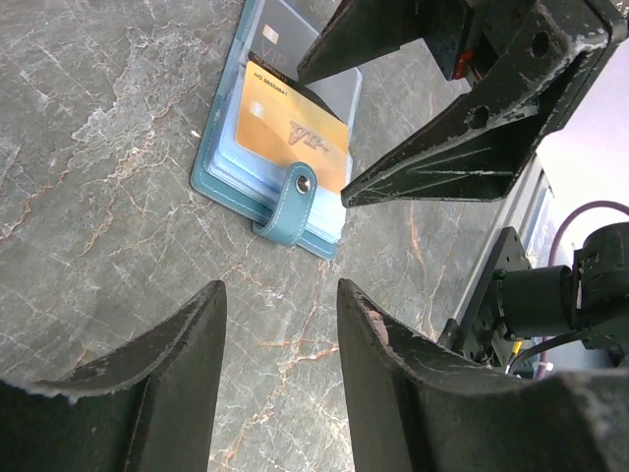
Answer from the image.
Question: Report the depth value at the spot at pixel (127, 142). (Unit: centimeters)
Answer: 18.6

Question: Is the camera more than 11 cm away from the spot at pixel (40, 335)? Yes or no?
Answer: Yes

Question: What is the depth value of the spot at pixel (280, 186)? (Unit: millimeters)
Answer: 230

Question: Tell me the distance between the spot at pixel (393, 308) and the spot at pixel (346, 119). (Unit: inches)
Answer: 5.5

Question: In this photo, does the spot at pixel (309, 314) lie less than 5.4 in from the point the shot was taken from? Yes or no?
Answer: No

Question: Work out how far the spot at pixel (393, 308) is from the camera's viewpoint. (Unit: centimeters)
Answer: 30.8

